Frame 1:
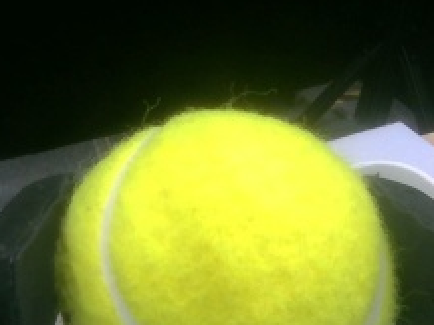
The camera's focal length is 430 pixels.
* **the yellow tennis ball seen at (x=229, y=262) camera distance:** 0.07 meters.
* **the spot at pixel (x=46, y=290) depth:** 0.08 meters.
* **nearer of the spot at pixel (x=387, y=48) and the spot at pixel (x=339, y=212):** The spot at pixel (x=339, y=212).
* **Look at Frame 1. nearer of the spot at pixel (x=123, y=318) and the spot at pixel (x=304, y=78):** The spot at pixel (x=123, y=318).
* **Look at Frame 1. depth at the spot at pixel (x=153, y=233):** 0.07 meters.
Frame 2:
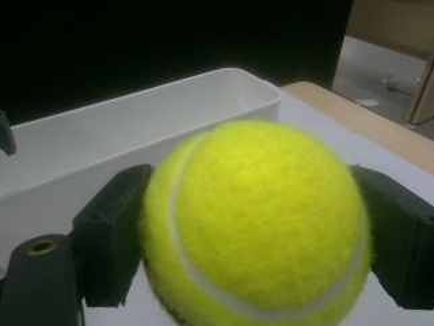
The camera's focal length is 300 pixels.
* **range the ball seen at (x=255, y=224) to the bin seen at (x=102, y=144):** 0.27 meters.
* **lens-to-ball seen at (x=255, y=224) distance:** 0.07 meters.
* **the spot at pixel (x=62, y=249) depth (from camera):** 0.06 meters.
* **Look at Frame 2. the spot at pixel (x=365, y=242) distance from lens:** 0.08 meters.
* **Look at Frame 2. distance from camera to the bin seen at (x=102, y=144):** 0.30 meters.
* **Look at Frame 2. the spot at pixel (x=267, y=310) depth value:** 0.07 meters.
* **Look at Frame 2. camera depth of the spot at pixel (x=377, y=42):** 1.61 meters.
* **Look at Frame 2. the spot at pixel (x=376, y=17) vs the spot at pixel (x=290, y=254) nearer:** The spot at pixel (x=290, y=254).
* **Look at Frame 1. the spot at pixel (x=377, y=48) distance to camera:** 1.29 meters.
